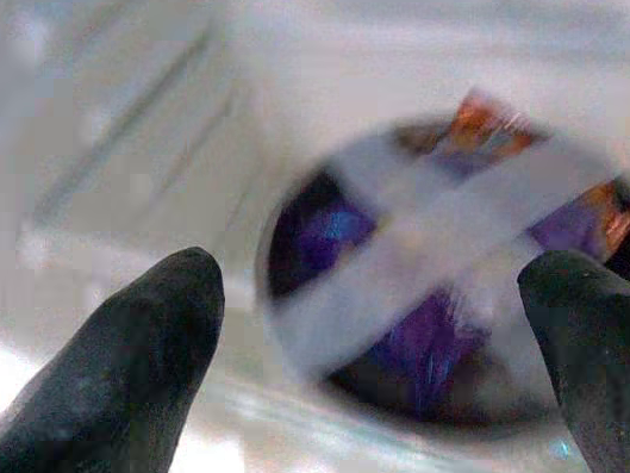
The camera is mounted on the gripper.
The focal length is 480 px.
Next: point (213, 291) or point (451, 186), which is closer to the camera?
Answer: point (213, 291)
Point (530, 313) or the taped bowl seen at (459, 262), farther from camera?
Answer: taped bowl seen at (459, 262)
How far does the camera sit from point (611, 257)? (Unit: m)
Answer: 0.186
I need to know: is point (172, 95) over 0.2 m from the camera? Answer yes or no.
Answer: Yes
